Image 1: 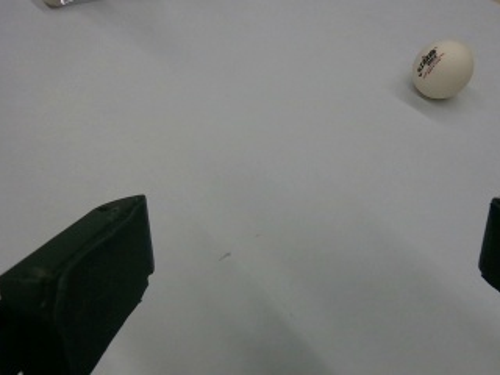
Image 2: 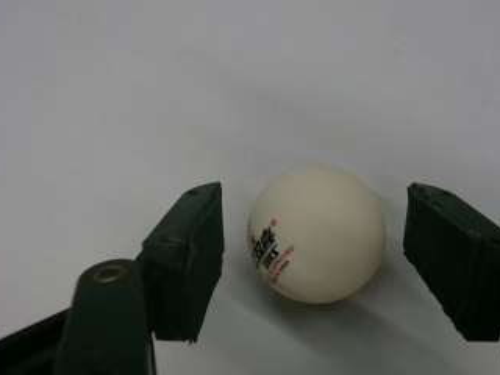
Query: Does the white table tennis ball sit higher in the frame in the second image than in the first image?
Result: no
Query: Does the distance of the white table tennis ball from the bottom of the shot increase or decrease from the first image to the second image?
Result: decrease
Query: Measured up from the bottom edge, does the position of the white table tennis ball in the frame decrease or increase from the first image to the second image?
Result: decrease
